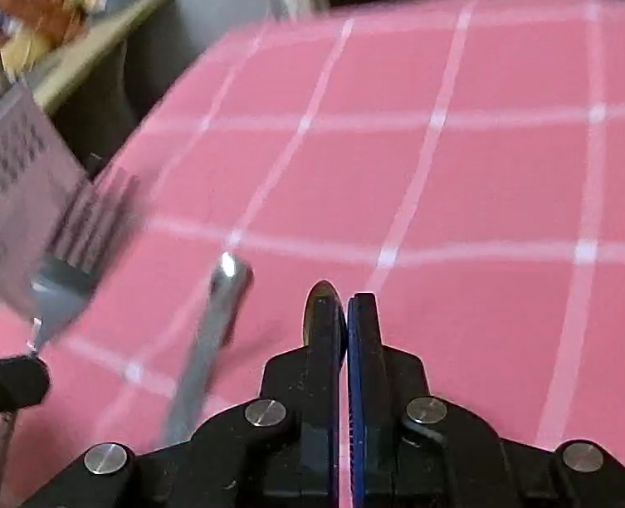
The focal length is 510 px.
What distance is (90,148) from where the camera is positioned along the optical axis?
96.6 cm

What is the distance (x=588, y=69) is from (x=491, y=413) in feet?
0.73

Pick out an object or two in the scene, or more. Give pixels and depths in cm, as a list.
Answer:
- fork (78,251): 32.7 cm
- cluttered side counter (53,35): 76.4 cm

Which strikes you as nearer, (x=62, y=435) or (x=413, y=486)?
(x=413, y=486)

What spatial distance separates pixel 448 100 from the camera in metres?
0.31

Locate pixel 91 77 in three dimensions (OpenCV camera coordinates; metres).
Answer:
(-0.421, -0.319, 0.857)

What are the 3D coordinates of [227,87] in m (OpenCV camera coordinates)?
(-0.077, -0.146, 0.431)

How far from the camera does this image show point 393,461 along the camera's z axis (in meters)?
0.08

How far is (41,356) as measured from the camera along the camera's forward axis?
30.1 centimetres

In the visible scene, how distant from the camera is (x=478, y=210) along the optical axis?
0.822 feet

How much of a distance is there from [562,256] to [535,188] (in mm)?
51

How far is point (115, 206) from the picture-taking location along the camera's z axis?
38.8 centimetres

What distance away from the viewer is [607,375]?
0.545 ft

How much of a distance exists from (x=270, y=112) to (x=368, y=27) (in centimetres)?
11.0

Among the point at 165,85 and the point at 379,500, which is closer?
the point at 379,500

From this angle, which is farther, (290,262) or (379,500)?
(290,262)

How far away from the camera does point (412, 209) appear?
27.3cm

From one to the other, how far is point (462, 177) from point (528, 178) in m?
0.04
